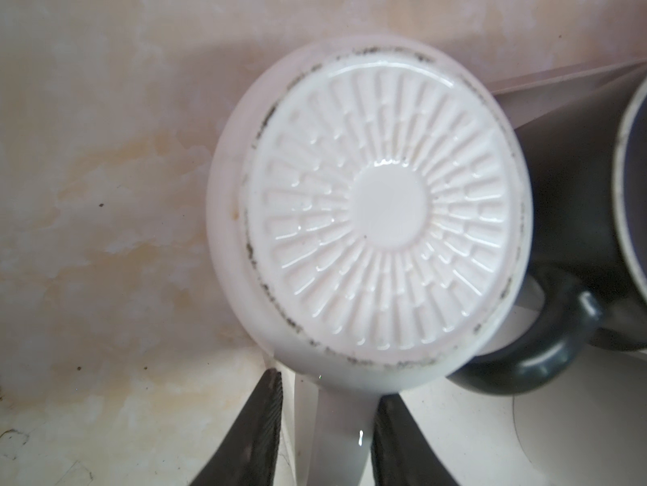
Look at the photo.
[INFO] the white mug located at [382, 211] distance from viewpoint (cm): 7
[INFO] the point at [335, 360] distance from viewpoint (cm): 6
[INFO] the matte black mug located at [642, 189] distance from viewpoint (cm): 7
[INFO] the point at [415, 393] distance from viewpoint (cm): 16
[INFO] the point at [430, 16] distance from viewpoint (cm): 17
